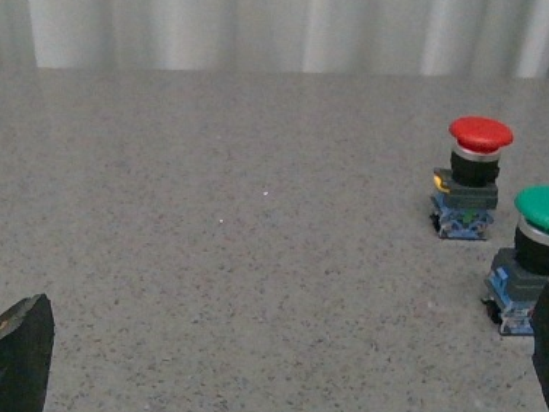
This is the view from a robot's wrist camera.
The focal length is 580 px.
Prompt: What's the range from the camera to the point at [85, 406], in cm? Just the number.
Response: 26.2

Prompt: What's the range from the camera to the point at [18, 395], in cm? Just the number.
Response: 8.3

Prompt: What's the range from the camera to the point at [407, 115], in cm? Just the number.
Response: 58.5

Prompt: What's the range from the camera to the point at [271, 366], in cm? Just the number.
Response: 29.2

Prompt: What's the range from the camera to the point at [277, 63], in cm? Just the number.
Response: 68.3

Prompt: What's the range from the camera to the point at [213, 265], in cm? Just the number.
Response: 35.9

